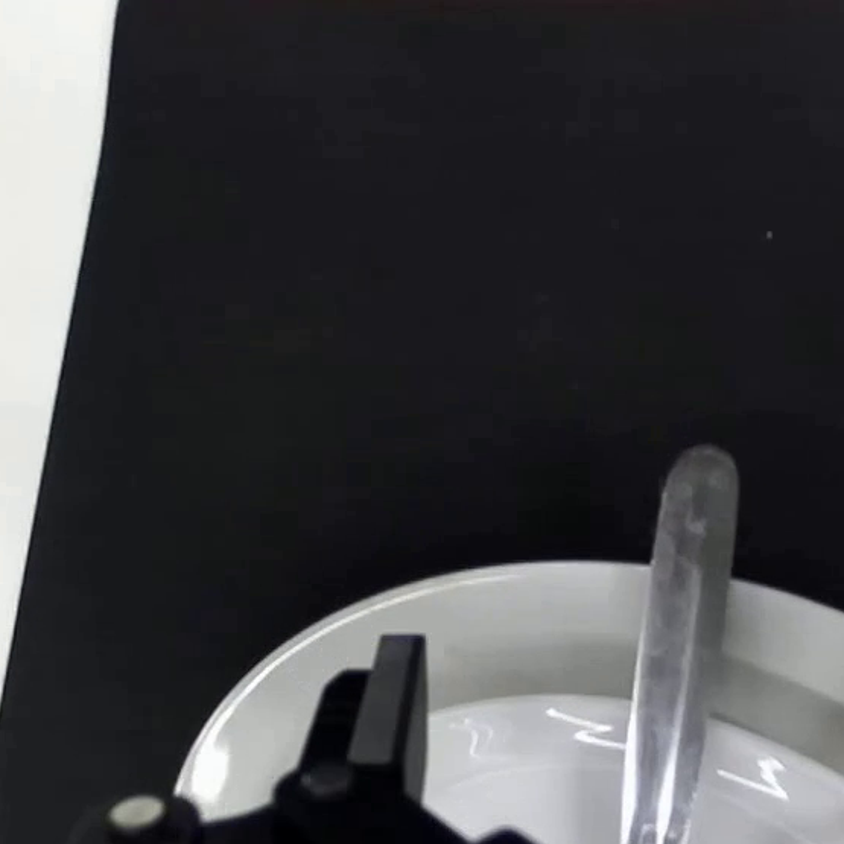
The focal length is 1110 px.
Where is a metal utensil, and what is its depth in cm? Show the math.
Pixel: (675, 671)
Opposite edges: (634, 678), (712, 689)
Apparent span = sqrt((712 - 634)^2 + (689 - 678)^2) = 79 px
Real span: about 1.6 cm
Distance from the camera = focal length * real span / apparent span = 1110 * 1.6 / 79 = 22.5 cm
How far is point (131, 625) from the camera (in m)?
0.290
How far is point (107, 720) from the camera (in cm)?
30.6
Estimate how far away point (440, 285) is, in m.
0.229
